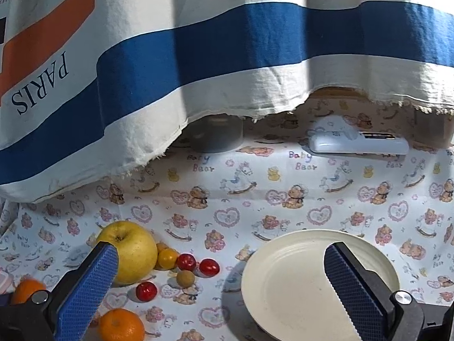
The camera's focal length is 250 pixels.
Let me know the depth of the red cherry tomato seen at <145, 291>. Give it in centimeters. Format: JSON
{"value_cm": 27.1}
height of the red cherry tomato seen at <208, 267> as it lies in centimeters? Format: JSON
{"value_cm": 1.8}
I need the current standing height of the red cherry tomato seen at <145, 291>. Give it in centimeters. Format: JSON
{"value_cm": 2.0}
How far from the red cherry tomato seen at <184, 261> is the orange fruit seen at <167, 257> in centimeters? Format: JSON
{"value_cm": 2.6}
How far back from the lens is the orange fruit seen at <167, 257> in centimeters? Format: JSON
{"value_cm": 32.4}
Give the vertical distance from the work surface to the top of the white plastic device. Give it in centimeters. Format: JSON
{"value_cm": 16.5}
